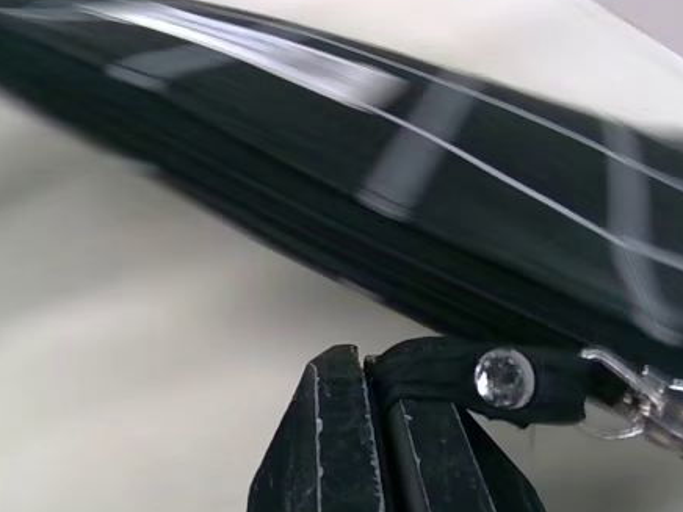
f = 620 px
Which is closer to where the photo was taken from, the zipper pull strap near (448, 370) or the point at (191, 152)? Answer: The zipper pull strap near (448, 370) is closest.
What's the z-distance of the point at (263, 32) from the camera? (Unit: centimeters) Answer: About 16.0 cm.
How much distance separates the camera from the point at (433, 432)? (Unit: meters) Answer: Maybe 0.069 m.
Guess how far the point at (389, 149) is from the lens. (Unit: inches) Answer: It's roughly 5.0 in from the lens.
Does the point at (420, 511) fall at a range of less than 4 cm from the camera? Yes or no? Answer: No
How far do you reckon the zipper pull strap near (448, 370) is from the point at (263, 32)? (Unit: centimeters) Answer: Just about 11.4 cm.
